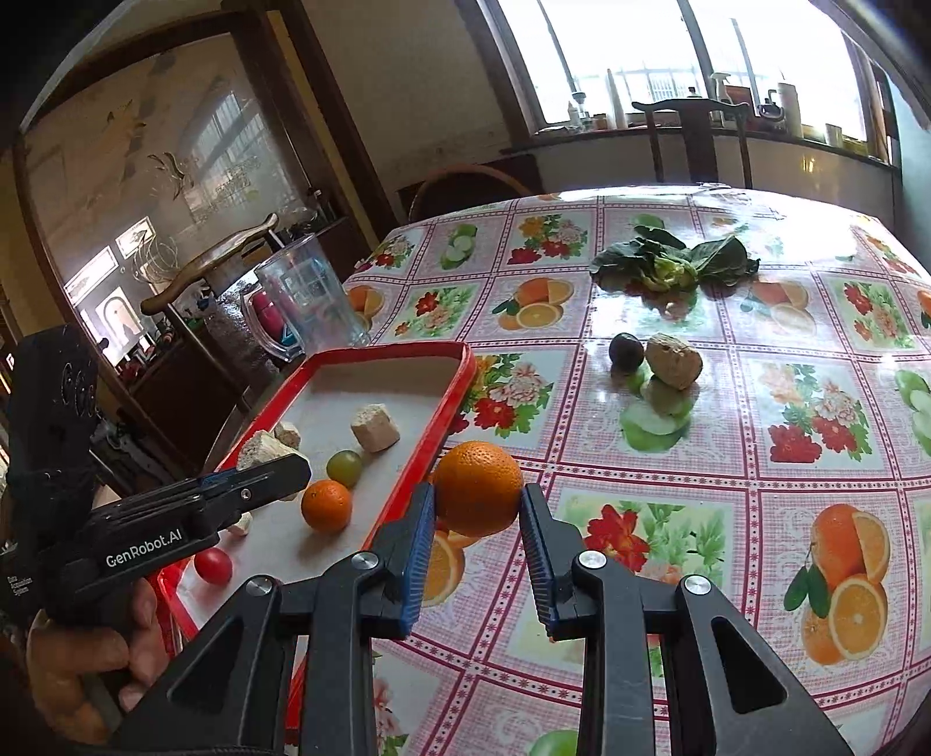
### A robot reported the chunk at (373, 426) as the less distant object compared with the orange at (476, 481). Was that report accurate?
no

### Suppose an object were set at the exact midpoint of the chunk and the dark round fruit at (625, 350). Would it show up left of the chunk in the image?
no

### After a horizontal mirror of the image, is the dark round fruit at (625, 350) found to the right or left of the chunk?
left

